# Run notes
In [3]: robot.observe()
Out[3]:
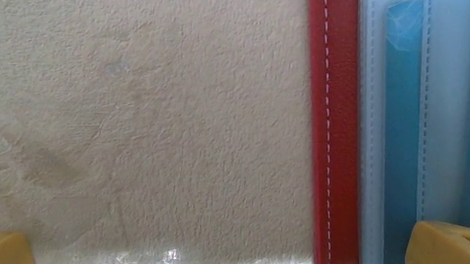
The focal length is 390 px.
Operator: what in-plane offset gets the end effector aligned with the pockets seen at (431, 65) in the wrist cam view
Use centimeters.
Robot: 5.0 cm to the right / 4.1 cm up
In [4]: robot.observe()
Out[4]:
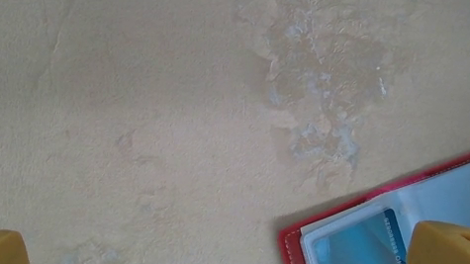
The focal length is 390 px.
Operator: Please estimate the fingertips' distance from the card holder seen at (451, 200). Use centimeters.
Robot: 19.6 cm
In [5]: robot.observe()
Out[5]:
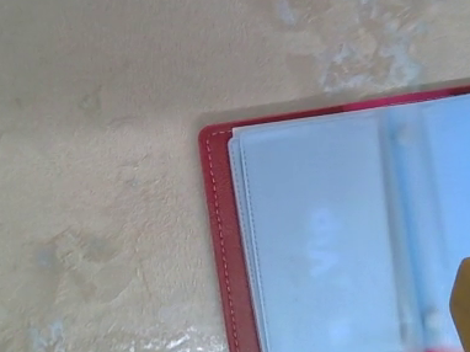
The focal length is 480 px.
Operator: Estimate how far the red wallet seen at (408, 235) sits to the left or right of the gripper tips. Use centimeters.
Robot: 7.8 cm to the right
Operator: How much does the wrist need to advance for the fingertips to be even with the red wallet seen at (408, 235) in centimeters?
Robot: 7.8 cm
